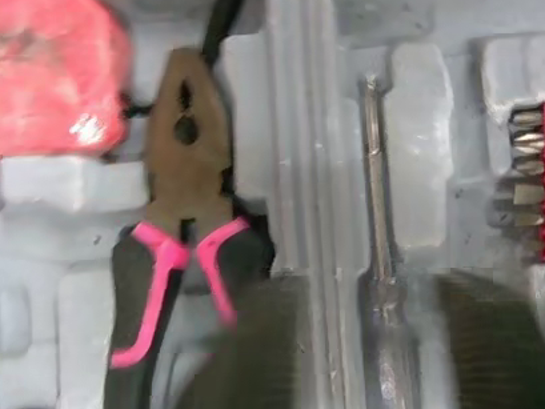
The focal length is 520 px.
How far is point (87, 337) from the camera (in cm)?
16.1
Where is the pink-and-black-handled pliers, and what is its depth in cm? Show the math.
Position in the image: (187, 145)
Endpoints: (115, 245), (251, 281)
Apparent span = √((251 - 115)² + (281 - 245)²) = 141 px
True span ≈ 4.3 cm
Depth = focal length · true span / apparent span = 520 · 4.3 / 141 = 15.9 cm
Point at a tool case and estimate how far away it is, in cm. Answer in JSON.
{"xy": [477, 23], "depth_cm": 17.0}
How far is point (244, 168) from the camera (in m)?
0.161
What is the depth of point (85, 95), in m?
0.161
